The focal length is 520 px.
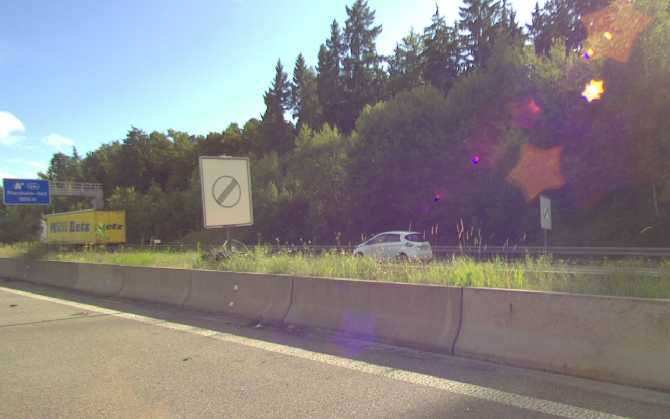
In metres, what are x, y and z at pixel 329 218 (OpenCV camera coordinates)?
(-0.35, 0.77, 44.55)

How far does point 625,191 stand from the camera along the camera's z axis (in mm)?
26073

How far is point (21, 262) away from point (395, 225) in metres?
23.4

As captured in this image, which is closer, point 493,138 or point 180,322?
point 180,322

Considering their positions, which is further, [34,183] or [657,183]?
[34,183]

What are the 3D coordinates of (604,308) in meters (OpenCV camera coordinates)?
(2.83, 1.00, 5.13)

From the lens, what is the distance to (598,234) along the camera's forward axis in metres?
25.5

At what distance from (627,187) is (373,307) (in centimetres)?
2199

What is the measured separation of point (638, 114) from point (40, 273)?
26.3 meters

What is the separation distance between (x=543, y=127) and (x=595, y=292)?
900 inches

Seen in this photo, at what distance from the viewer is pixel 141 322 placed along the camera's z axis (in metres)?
9.77

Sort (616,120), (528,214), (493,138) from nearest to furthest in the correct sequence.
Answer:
(616,120) → (528,214) → (493,138)

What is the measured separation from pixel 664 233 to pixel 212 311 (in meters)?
22.6

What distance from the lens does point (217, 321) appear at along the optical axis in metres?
9.78

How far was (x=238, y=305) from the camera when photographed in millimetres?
10045

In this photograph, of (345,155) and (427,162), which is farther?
(345,155)

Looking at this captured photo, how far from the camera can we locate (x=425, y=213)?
31.9 metres

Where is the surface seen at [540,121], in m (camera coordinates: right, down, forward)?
(11.41, -4.74, 27.84)

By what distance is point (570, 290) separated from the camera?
19.7ft

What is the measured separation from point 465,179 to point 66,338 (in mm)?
25232

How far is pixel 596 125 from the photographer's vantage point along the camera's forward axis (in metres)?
24.2

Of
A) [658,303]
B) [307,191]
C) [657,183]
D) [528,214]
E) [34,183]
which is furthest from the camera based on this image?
[34,183]

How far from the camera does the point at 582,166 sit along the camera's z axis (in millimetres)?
24812
